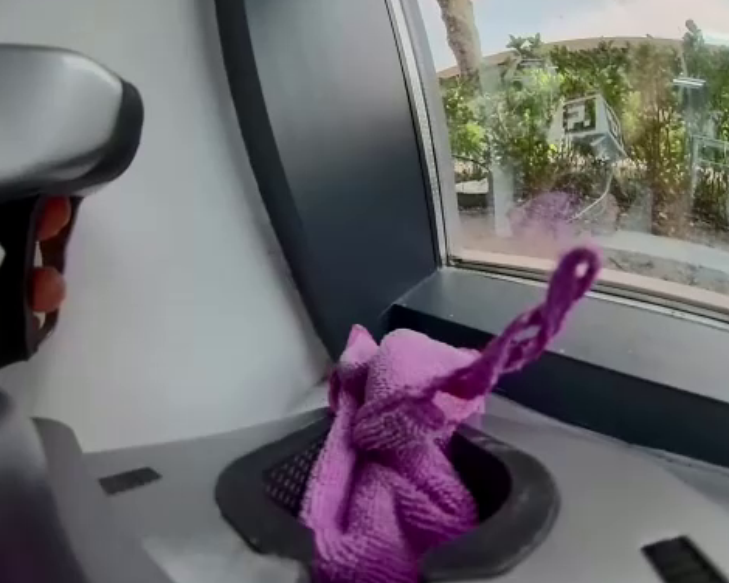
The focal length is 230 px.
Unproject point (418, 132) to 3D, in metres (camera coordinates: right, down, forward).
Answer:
(0.041, -0.131, 0.167)

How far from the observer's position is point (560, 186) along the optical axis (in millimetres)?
134

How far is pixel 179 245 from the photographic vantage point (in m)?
0.128

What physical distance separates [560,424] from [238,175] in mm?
259

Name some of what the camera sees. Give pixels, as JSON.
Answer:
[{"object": "purple cloth", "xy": [391, 481]}]

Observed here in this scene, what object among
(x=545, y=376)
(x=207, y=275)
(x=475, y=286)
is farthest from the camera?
(x=475, y=286)

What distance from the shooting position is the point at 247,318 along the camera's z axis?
0.161m

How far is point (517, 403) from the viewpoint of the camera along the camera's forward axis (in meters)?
0.130

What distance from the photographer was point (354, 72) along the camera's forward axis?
121 millimetres

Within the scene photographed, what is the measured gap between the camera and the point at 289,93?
0.104 meters

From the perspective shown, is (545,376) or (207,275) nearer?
(545,376)

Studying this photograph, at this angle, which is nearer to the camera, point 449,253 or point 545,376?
point 545,376

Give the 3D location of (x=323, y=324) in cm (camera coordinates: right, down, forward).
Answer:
(-3.2, 2.6, 18.0)

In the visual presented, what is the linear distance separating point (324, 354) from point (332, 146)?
0.163 m

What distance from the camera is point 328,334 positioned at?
18.4cm

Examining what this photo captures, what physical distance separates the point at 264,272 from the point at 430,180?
0.505ft

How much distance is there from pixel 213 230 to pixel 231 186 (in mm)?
30

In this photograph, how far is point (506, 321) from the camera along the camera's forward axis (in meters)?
0.132
